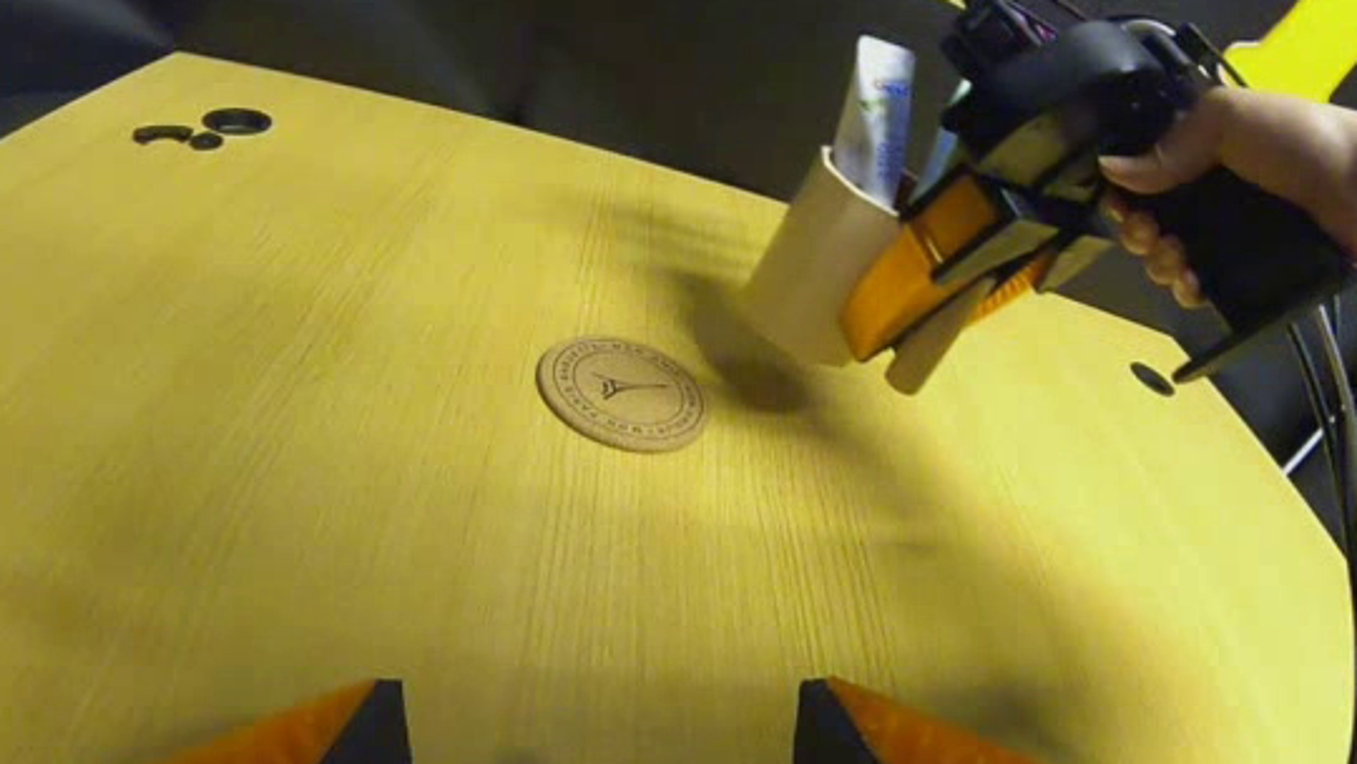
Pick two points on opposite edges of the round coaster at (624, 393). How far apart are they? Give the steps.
Real span ≈ 8.5 cm
Opposite edges: (535, 370), (705, 418)
Apparent span = √((705 - 535)² + (418 - 370)²) = 177 px
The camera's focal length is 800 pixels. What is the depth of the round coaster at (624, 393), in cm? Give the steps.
Depth = focal length · real span / apparent span = 800 · 8.5 / 177 = 38.4 cm
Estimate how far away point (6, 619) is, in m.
0.180
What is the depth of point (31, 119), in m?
0.517
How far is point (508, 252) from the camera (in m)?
0.465
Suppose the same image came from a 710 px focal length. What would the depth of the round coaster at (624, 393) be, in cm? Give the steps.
Depth = focal length · real span / apparent span = 710 · 8.5 / 177 = 34.1 cm
